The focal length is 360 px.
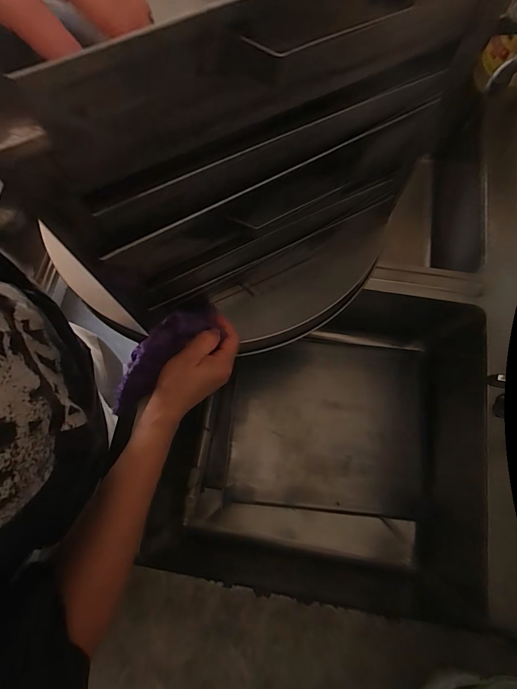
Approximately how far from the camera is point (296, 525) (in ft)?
2.00

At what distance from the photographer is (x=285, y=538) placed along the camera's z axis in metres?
0.59

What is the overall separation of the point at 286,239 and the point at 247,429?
35.4 centimetres

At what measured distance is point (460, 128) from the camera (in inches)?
25.92

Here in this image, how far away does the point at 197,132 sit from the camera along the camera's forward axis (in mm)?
227

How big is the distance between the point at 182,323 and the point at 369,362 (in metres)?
0.44

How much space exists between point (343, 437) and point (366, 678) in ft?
1.02

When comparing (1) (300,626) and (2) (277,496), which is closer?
(1) (300,626)

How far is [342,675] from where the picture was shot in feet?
1.24

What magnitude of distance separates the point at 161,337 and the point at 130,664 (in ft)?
1.17

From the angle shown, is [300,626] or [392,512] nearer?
[300,626]

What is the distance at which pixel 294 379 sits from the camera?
663 mm

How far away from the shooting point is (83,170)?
0.694 feet

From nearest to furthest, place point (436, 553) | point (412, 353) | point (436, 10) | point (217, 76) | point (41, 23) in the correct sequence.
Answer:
point (41, 23)
point (217, 76)
point (436, 10)
point (436, 553)
point (412, 353)

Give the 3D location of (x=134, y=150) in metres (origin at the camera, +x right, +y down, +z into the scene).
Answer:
(-0.076, -0.118, 0.216)

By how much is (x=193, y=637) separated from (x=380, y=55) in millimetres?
561

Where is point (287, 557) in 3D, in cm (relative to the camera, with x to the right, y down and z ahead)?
(4.6, 33.6, 56.1)

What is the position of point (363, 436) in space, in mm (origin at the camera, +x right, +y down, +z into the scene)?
(184, 162, 625)

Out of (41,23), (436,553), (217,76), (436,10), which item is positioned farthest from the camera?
(436,553)

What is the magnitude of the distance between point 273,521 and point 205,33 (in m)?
0.64

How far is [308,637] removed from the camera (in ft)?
1.27

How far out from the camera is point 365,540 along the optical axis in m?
0.60

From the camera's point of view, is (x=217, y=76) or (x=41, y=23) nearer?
(x=41, y=23)
